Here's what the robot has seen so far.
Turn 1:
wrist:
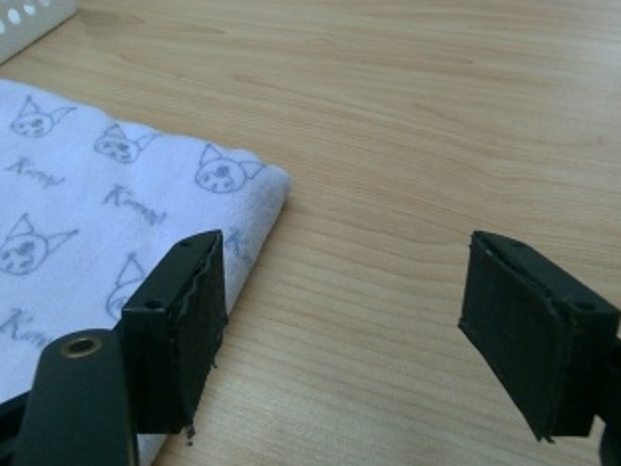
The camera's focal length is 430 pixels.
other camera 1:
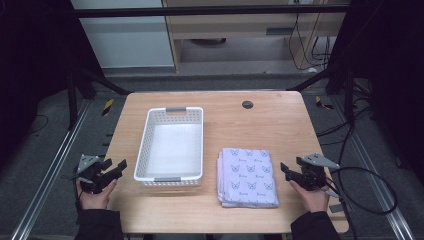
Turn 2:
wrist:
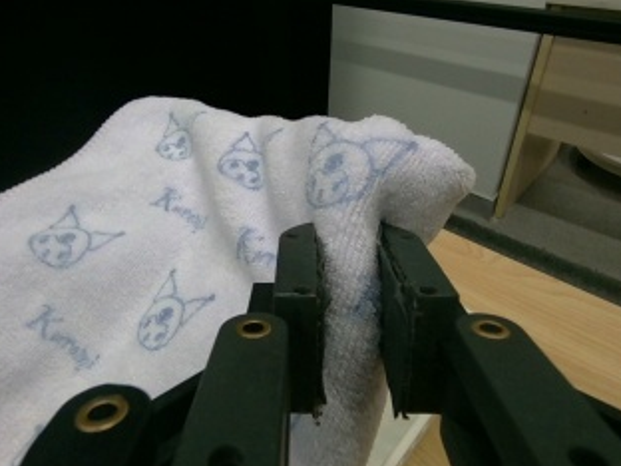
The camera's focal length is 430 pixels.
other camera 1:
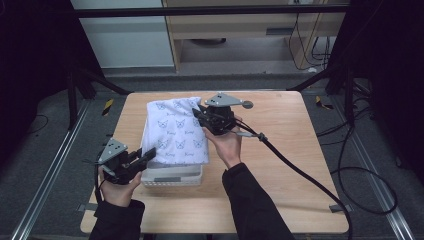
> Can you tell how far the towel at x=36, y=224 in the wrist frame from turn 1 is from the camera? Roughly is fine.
16 cm
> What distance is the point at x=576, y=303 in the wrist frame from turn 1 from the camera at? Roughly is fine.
7 cm
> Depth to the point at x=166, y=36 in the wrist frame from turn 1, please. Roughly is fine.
32 cm
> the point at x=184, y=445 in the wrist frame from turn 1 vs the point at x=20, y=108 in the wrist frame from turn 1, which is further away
the point at x=20, y=108 in the wrist frame from turn 1
